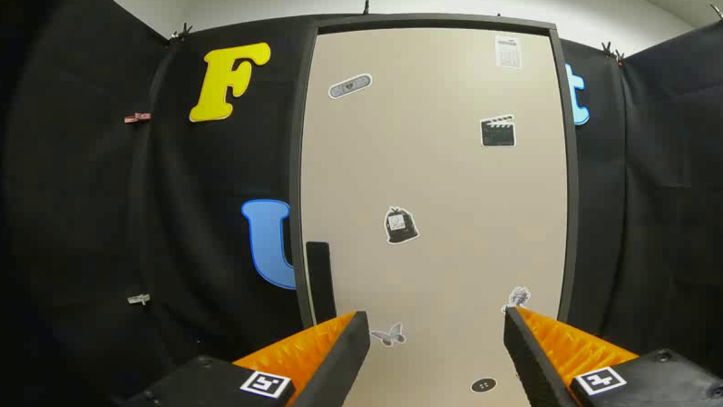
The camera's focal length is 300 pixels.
<question>Give me the range from the camera to the dark vertical handle at (319, 280). Report lengths in millimetres.</question>
<answer>about 415 mm</answer>
<question>Give me the range from the camera to the butterfly sticker at (388, 337). Report lengths in millimetres.</question>
<answer>about 400 mm</answer>
<question>Give me the range from the camera to the shoe cabinet at (434, 212). Report lengths in millimetres.</question>
<answer>about 378 mm</answer>
<question>Give me the range from the camera to the clapperboard sticker at (498, 131). Report lengths in millimetres.</question>
<answer>about 354 mm</answer>
<question>Give me the range from the camera to the surface at (313, 170). Report lengths in millimetres.</question>
<answer>about 413 mm</answer>
<question>Give me the range from the camera to the surface at (435, 94). Report lengths in millimetres.</question>
<answer>about 372 mm</answer>
<question>Estimate depth: the surface at (443, 159). Report lengths in millimetres.</question>
<answer>about 373 mm</answer>
<question>Can you measure the butterfly sticker at (388, 337) to the clapperboard sticker at (498, 131)? Report lengths in millimetres.</question>
<answer>about 373 mm</answer>
